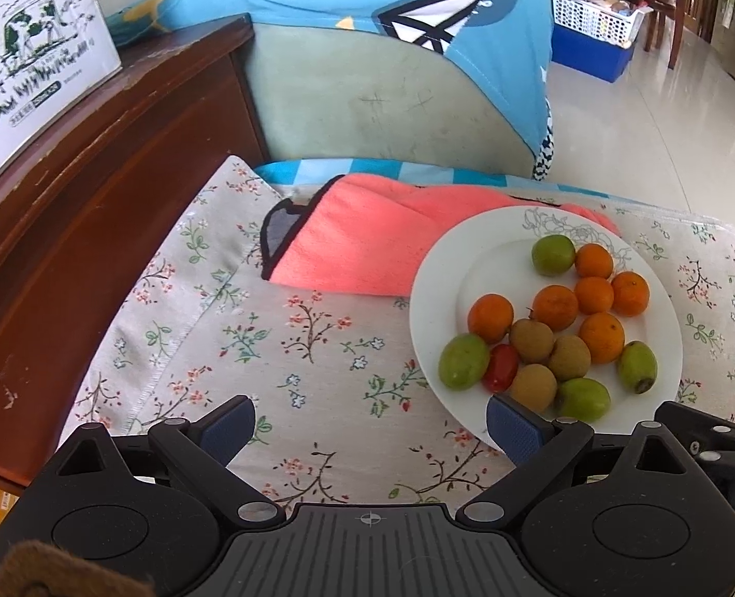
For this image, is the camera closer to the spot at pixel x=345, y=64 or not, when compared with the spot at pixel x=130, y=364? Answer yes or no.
no
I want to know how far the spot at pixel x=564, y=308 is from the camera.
0.227 metres
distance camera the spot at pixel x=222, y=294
0.314 metres
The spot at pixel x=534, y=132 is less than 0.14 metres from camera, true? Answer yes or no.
no
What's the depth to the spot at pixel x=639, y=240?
0.296 metres
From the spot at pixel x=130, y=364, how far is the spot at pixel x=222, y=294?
0.100 metres
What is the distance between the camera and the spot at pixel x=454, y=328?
0.248 metres
